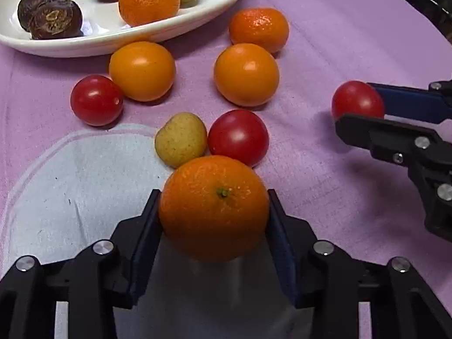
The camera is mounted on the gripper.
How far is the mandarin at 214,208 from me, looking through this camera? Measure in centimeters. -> That's 9.3 centimeters.
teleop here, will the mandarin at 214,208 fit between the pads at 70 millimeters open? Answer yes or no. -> yes
